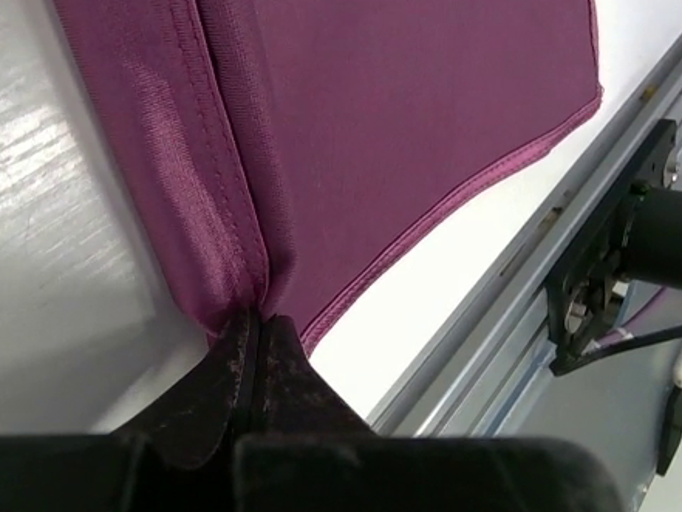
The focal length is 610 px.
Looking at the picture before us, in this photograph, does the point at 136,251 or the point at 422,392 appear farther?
the point at 422,392

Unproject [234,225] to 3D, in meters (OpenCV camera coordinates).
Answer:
(-0.026, -0.007, 0.145)

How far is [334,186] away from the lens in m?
0.180

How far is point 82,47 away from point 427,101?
4.83 inches

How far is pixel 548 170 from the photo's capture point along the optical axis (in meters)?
0.319

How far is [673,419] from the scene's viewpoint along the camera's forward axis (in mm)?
777

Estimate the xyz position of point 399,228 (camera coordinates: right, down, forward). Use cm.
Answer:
(2.0, -0.9, 20.8)

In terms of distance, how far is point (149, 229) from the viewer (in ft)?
0.451

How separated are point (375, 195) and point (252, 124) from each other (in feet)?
0.201

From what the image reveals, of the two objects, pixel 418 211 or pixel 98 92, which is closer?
pixel 98 92

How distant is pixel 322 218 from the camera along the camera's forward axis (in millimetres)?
178

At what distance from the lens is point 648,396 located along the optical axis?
66.7cm

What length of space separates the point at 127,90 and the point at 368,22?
0.276 ft

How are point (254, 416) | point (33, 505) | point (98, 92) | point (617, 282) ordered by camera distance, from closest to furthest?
point (33, 505) → point (254, 416) → point (98, 92) → point (617, 282)

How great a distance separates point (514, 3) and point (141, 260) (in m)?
0.178

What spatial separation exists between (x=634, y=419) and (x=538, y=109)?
487mm

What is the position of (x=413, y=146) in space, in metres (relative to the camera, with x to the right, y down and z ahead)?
(0.024, -0.037, 0.206)

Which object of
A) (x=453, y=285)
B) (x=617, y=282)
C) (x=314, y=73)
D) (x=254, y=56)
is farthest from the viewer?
(x=617, y=282)

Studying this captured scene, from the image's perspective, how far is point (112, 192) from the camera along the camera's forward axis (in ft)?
0.421

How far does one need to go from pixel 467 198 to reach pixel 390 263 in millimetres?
52

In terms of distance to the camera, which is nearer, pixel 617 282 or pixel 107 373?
pixel 107 373

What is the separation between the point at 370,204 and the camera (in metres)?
0.194

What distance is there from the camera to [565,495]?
0.032m
